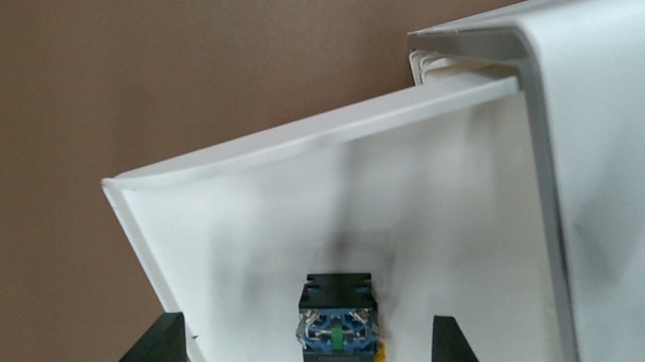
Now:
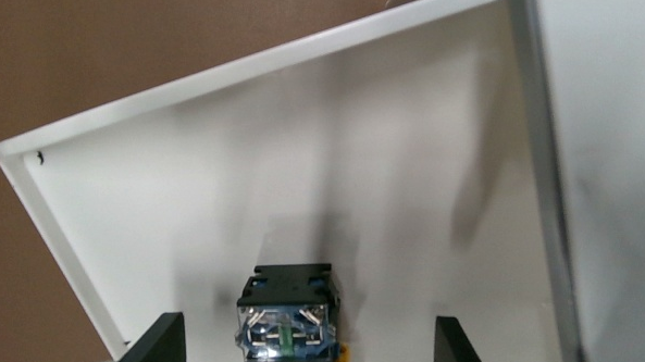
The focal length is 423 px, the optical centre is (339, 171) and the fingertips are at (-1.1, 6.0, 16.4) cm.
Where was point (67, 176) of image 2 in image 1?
[154, 199]
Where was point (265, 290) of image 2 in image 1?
[319, 295]
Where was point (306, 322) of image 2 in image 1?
[354, 322]
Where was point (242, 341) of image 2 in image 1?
[301, 337]
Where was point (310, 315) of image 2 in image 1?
[357, 316]
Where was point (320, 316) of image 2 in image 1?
[365, 317]
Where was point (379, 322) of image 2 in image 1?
[409, 322]
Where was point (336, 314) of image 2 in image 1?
[377, 315]
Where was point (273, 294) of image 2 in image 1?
[326, 298]
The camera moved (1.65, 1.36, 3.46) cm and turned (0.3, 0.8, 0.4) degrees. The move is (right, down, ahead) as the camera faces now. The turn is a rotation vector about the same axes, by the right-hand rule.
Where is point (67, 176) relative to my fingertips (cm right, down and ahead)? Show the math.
In image 1: (154, 199)
Lens distortion: small
With the camera's turn undone = (154, 199) rotated by (-0.3, -0.8, -0.4) degrees = (147, 203)
Shift in x = 147 - 67 = 80 px
Pixels from centre = 147 - 339 = -192 px
Depth = (focal length * move right - pixels from centre * move ahead) / shift = (423 * 1.65 - (-192) * 3.46) / 80 = (697.95 - (-664.32)) / 80 = 1362.27 / 80 = 17.0 cm
Right of the camera ≈ -11.1 cm
Down from the camera ≈ 0.2 cm
From the fingertips = (right, down, depth) - fingertips = (-11.1, 0.2, 17.0) - (-1.1, 6.0, 16.4) = (-10.0, -5.8, 0.6) cm
If I closed now, would that point be between the fingertips? no
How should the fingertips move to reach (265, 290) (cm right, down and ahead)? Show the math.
In image 1: (319, 295)
Lens distortion: small
With the camera's turn undone = (319, 295) rotated by (-0.3, -0.8, -0.4) degrees = (314, 298)
Shift in x = 314 - 265 = 49 px
Pixels from centre = 314 - 339 = -25 px
Depth = (focal length * move right - pixels from centre * move ahead) / shift = (423 * 1.65 - (-25) * 3.46) / 49 = (697.95 - (-86.5)) / 49 = 784.45 / 49 = 16.0 cm
Right of the camera = (x - centre x) * depth / focal length = (265 - 339) * 16.0 / 423 = -2.8 cm
Down from the camera = (y - centre y) * depth / focal length = (290 - 171) * 16.0 / 423 = 4.5 cm
From the fingertips = (right, down, depth) - fingertips = (-2.8, 4.5, 16.0) - (-1.1, 6.0, 16.4) = (-1.7, -1.5, -0.4) cm
If I closed now, would that point be between the fingertips? maybe
